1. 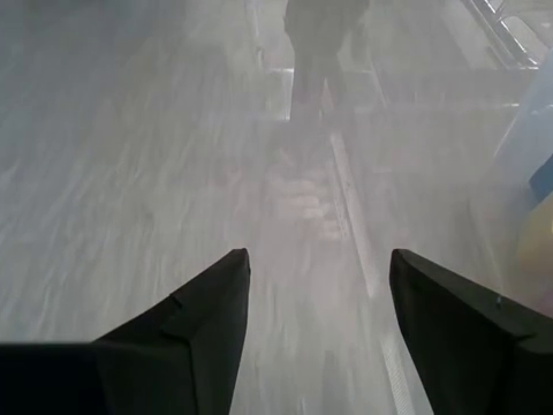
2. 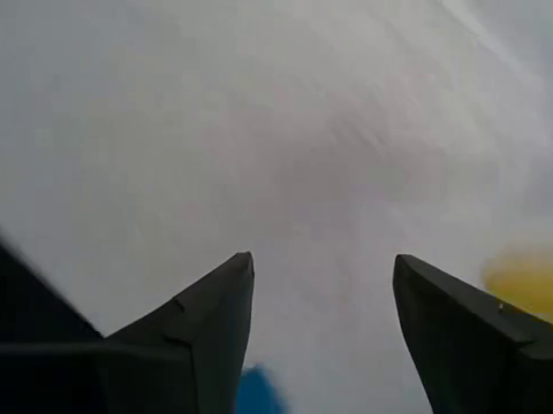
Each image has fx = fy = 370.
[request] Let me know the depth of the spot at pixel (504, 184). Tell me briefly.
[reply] It's about 19.1 centimeters away.
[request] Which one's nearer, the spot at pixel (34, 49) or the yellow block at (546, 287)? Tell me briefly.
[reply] Pretty sure it's the yellow block at (546, 287).
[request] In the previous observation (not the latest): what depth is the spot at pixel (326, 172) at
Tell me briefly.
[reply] 20.8 centimeters or so.
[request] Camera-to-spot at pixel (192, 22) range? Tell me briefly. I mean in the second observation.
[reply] Around 21.0 centimeters.
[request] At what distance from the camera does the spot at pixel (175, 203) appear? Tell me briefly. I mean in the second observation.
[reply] The camera is 23.7 centimeters from the spot at pixel (175, 203).
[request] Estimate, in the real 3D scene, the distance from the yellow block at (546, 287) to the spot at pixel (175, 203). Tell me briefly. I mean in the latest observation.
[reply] That's roughly 22.0 centimeters.
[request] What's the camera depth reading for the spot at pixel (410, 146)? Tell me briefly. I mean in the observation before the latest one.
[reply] Around 22.0 centimeters.
